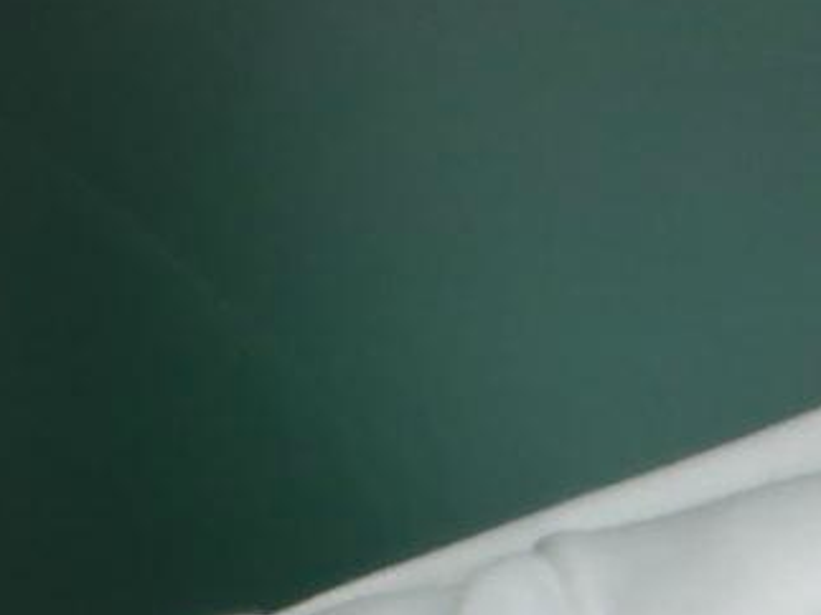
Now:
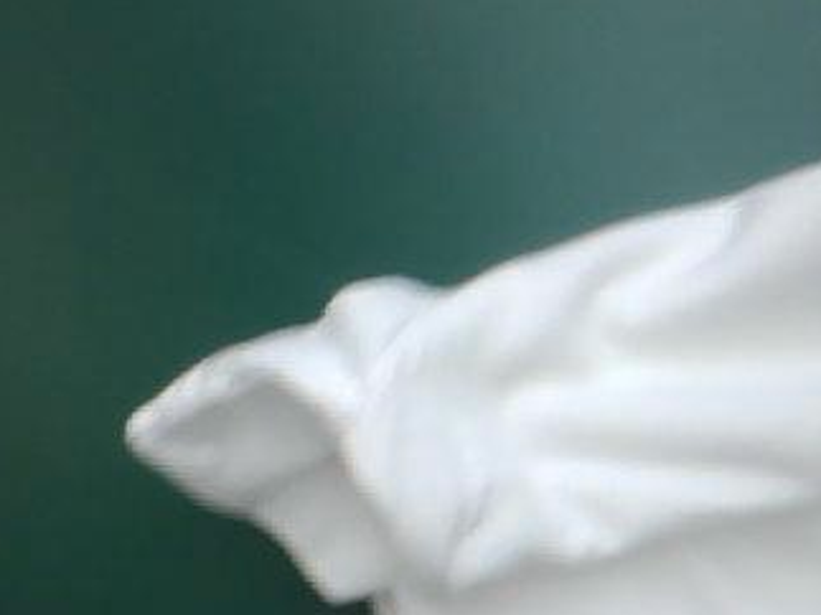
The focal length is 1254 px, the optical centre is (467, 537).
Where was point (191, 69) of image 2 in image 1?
out of view
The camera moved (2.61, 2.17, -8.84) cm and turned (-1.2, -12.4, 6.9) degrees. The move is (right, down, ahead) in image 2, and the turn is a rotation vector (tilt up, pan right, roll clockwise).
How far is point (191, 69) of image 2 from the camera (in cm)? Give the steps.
Match in image 1: out of view, so can't triangulate
Estimated depth ≈ 32.0 cm
